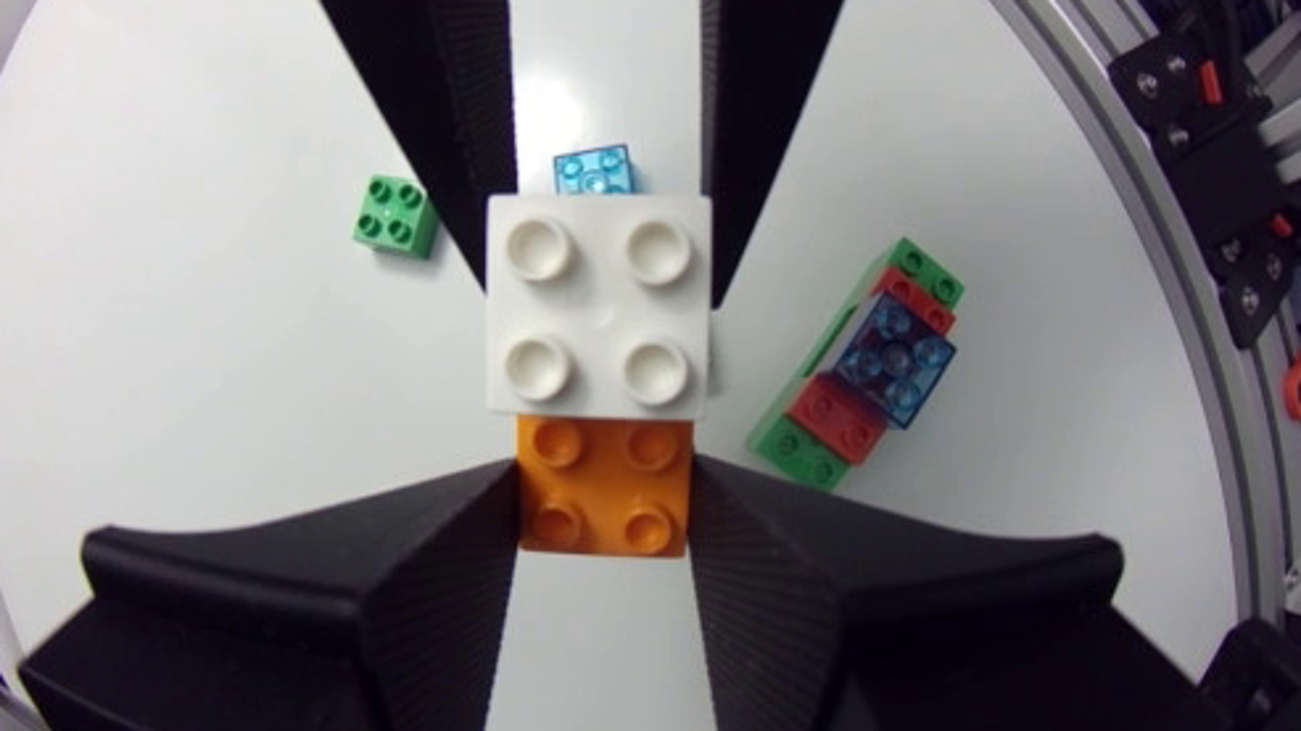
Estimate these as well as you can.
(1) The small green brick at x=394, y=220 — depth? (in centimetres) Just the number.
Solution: 24.4
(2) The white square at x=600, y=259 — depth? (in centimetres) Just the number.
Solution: 8.1
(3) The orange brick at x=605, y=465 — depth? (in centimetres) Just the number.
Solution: 10.1
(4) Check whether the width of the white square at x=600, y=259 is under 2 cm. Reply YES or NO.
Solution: NO
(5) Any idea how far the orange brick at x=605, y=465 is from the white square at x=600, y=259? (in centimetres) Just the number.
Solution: 3.9
